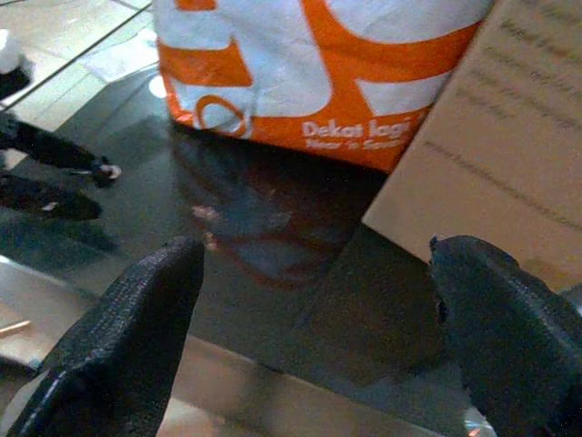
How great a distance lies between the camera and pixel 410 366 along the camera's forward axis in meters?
0.297

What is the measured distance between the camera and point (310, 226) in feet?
1.159

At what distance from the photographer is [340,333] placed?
0.303m

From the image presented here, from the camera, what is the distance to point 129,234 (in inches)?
12.67

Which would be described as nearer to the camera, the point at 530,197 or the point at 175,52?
the point at 530,197

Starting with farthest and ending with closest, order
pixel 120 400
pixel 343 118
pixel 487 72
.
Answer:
pixel 343 118, pixel 487 72, pixel 120 400

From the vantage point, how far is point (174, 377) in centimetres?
8.2

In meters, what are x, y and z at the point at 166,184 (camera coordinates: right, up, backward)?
(-0.120, 0.031, -0.357)

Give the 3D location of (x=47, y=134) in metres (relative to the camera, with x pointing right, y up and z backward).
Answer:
(-0.223, 0.075, -0.336)

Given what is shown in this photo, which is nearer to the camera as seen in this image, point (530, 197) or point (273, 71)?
point (530, 197)

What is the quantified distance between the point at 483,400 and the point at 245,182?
31.5 cm

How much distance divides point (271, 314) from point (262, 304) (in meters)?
0.011

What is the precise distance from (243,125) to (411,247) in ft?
0.677

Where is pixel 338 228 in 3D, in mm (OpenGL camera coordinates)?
(46, -12, -356)

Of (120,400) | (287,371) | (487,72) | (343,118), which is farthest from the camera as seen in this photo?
(343,118)

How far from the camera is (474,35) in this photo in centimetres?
27.3

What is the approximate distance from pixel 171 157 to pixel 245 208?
97 millimetres

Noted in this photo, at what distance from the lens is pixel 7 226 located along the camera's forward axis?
12.10 inches

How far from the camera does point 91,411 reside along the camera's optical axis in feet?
0.188

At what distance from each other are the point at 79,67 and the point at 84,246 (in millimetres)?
248

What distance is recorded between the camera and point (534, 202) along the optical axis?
10.15 inches

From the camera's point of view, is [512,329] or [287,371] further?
[287,371]

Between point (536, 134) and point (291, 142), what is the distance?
21.7cm
